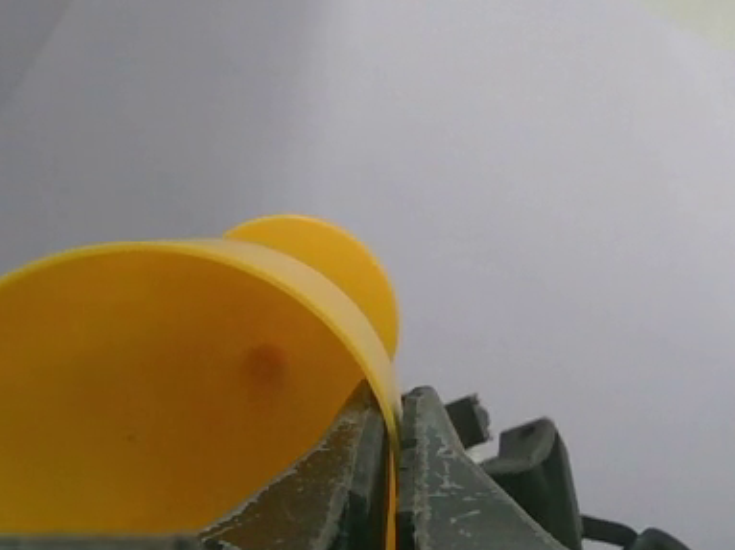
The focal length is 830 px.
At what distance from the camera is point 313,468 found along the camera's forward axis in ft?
0.341

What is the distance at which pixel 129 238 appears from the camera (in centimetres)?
80.1

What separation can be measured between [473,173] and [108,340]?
2.045 ft

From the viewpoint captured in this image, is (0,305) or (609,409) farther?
(609,409)

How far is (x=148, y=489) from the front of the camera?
176 millimetres

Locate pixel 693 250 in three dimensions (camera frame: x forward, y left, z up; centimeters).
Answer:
(72.2, -29.3, 2.2)

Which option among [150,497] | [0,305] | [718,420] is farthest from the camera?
[718,420]

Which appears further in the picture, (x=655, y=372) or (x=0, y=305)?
(x=655, y=372)

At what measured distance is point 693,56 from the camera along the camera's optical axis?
744 mm

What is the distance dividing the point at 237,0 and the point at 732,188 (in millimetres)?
494

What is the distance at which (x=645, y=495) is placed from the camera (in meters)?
0.703

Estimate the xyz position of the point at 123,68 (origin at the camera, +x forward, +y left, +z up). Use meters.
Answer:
(0.820, 0.231, 0.197)

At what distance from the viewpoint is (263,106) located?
0.796 metres

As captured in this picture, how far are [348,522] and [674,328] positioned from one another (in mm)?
687

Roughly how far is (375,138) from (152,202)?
0.218 metres

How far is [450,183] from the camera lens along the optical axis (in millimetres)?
762

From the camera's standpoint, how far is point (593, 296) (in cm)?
73.1

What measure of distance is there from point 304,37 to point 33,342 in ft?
2.260

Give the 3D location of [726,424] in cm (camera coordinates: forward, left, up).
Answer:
(69.9, -31.6, -13.1)

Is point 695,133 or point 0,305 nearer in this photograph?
point 0,305

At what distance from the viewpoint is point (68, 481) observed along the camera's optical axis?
0.537ft

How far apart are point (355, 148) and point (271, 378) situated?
2.011 ft

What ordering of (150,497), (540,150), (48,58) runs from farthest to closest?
(48,58), (540,150), (150,497)
